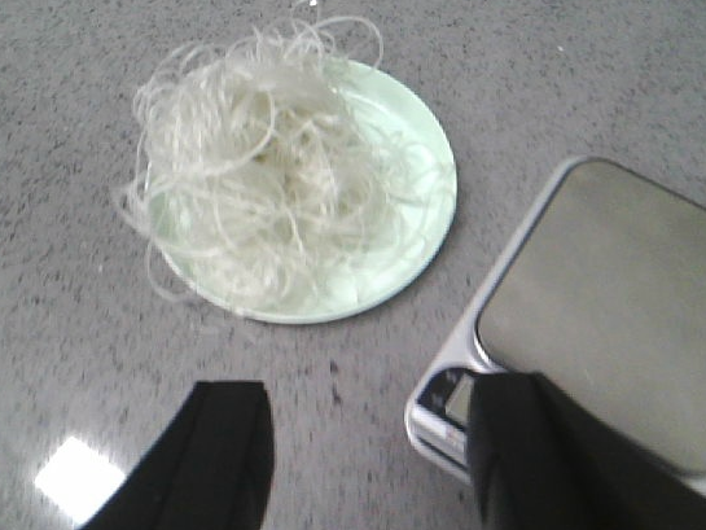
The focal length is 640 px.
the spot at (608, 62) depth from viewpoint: 44.0 centimeters
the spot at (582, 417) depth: 9.4 centimeters
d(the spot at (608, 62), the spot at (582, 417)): 40.8 centimeters
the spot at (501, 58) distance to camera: 44.1 centimeters
